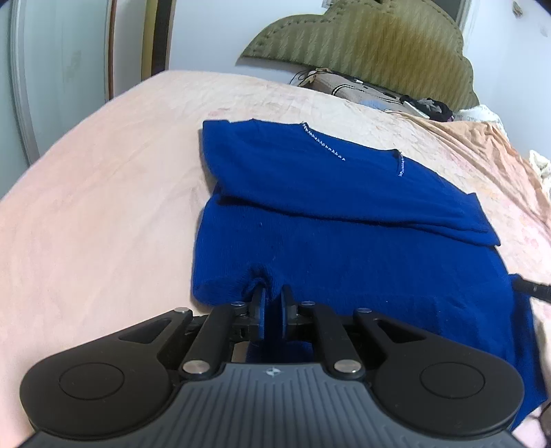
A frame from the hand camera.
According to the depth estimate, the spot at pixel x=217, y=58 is 115.5 cm from the camera.
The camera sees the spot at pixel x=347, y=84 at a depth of 105.4 cm.
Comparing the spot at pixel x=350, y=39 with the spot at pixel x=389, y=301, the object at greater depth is the spot at pixel x=350, y=39.
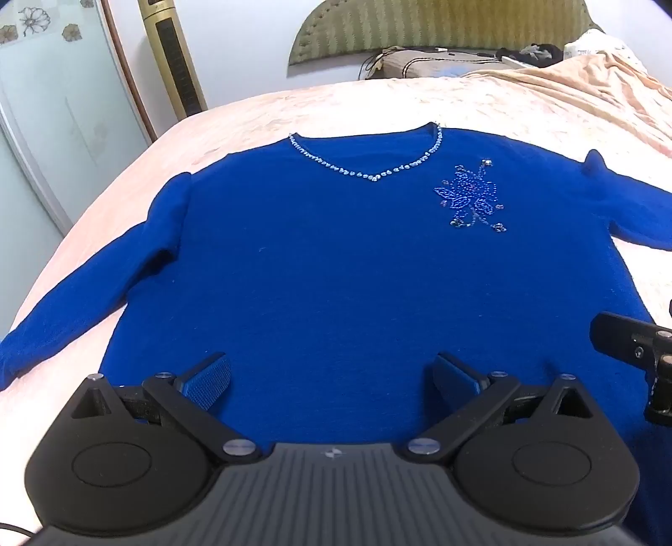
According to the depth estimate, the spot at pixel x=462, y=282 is 18.9 cm from the camera.
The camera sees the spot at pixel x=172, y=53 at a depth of 82.9 cm.
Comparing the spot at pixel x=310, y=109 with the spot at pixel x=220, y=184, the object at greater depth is the spot at pixel x=310, y=109.
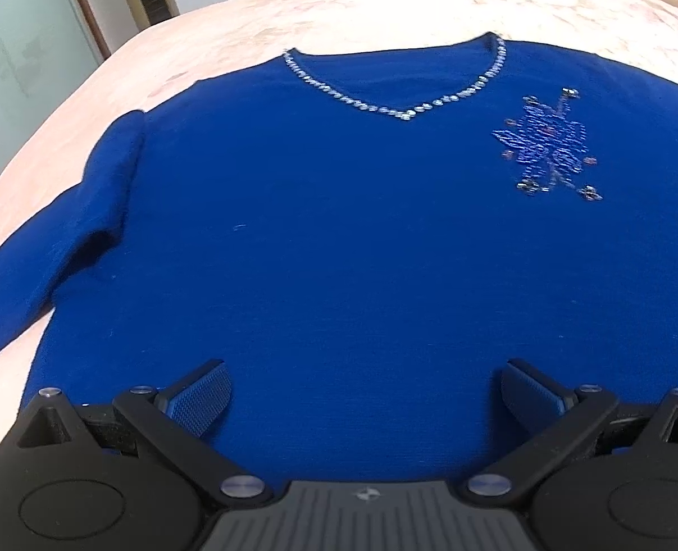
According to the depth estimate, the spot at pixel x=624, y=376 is 12.9 cm from the camera.
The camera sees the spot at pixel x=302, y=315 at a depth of 17.6 cm.
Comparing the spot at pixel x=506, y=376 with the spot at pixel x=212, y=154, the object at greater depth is the spot at pixel x=212, y=154.
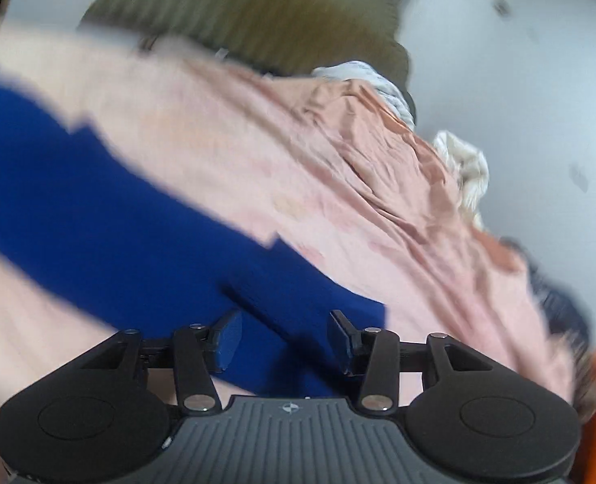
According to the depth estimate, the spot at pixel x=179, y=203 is 20.5 cm from the camera.
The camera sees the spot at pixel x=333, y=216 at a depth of 30.6 cm.
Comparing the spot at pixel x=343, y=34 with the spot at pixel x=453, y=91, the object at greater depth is the spot at pixel x=453, y=91.
